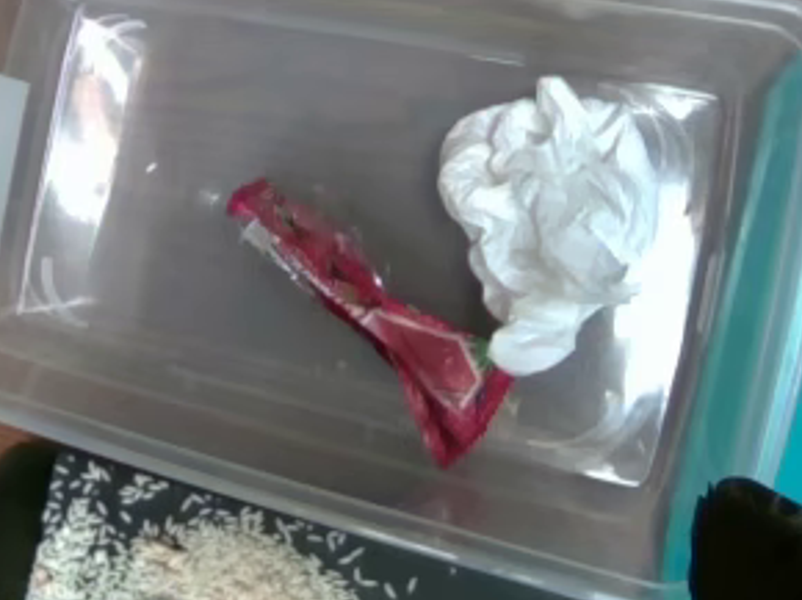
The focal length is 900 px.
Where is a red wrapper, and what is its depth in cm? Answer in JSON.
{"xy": [452, 385], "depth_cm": 35.3}
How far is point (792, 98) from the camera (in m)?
0.27
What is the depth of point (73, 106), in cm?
43.0
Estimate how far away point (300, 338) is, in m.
0.40
